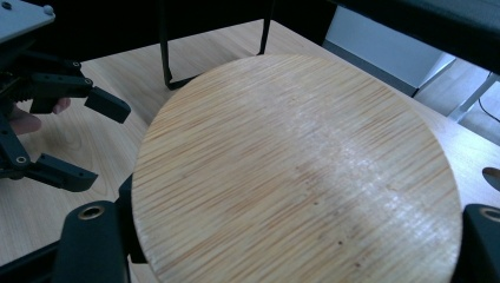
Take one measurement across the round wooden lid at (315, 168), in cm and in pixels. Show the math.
Physical size ≈ 8.5 cm
Edge pixels: (136, 168), (449, 168)
Size in the image = 449 - 136 = 313 px
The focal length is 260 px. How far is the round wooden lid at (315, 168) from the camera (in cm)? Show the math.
Distance = focal length * physical size / size in the image = 260 * 8.5 / 313 = 7.1 cm
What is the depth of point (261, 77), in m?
0.09
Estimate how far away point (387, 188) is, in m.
0.07
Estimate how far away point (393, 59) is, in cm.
160.1
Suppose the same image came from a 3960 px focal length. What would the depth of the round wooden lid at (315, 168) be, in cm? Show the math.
Distance = focal length * physical size / size in the image = 3960 * 8.5 / 313 = 107.5 cm
